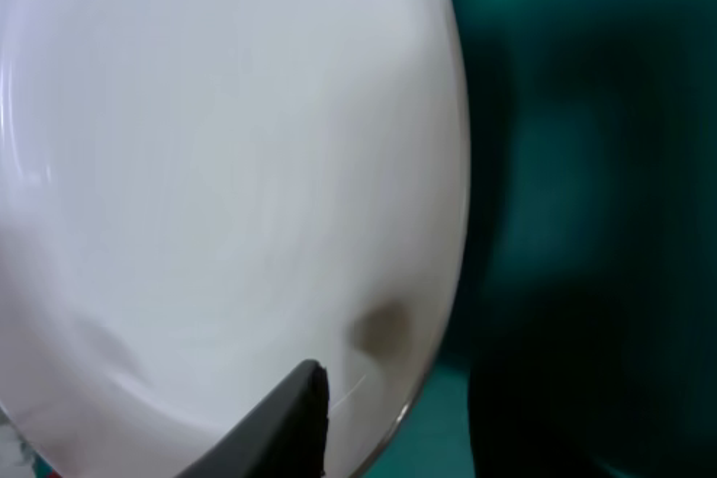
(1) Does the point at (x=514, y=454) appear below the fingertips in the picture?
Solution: yes
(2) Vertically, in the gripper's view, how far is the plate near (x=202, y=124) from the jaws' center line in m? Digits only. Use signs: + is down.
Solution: -0.043
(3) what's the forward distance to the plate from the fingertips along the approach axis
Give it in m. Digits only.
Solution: 0.044
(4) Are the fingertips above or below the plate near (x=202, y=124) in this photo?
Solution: below
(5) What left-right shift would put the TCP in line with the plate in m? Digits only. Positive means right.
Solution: -0.049
